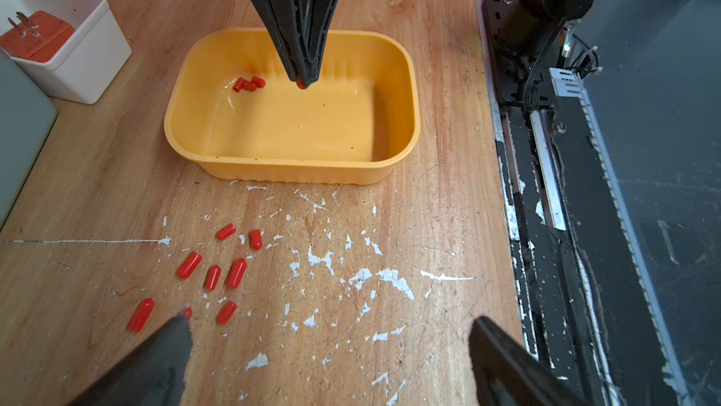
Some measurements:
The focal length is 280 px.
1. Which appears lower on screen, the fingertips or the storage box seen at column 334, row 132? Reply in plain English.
The fingertips are lower in the 2D image.
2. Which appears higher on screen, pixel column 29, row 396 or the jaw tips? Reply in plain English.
The jaw tips are higher in the picture.
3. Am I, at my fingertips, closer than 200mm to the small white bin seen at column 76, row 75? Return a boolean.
false
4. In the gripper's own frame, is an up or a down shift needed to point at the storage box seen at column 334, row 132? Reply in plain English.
The gripper should go down.
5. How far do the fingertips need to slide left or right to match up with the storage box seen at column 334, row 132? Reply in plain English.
Maybe 10mm to the right.
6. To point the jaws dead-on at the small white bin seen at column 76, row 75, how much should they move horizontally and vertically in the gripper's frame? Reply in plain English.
Go 284mm to the left and 32mm up.
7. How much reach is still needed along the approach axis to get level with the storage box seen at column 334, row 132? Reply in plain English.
I'd say 259mm.
